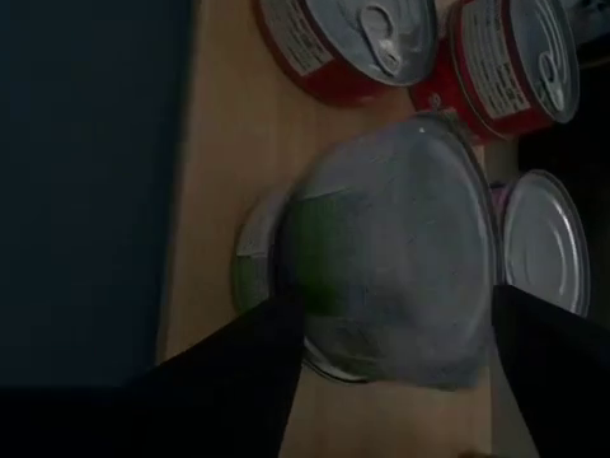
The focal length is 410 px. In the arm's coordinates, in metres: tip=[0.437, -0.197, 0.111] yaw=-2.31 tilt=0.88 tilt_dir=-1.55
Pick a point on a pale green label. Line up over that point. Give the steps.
Pale green label: at (320, 255)
Going straight down, the gripper lands at: (397, 301)
Gap right in the image ~ -0.015 m
Gap up in the image ~ 0.012 m
Image right, in the arm's axes = (cos(yaw), sin(yaw)) = (cos(-2.31), sin(-2.31)) = (-0.674, -0.739)
Image up, in the arm's axes = (-sin(yaw), cos(yaw)) = (0.739, -0.674)
Move = gap right * image right + gap up * image up = -0.015 * (-0.674, -0.739) + 0.012 * (0.739, -0.674) = (0.019, 0.003) m
Target = tip + move = (0.437, -0.197) + (0.019, 0.003) = (0.456, -0.194) m
Length of the move = sqrt(0.019**2 + 0.003**2) = 0.019 m
Already lined up (within 0.02 m)? 0.019 < 0.02, so yes
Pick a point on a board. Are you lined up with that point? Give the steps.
Board: at (210, 191)
Going straight down, the gripper lands at: (397, 301)
Gap right in the image ~ -0.024 m
Gap up in the image ~ 0.041 m
Image right, in the arm's axes = (cos(yaw), sin(yaw)) = (cos(-2.31), sin(-2.31)) = (-0.674, -0.739)
Image up, in the arm's axes = (-sin(yaw), cos(yaw)) = (0.739, -0.674)
Move = gap right * image right + gap up * image up = -0.024 * (-0.674, -0.739) + 0.041 * (0.739, -0.674) = (0.046, -0.010) m
Target = tip + move = (0.437, -0.197) + (0.046, -0.010) = (0.483, -0.207) m
Length of the move = sqrt(0.046**2 + (-0.010)**2) = 0.047 m
Lined up (within 0.02 m)? 0.047 >= 0.02, so no
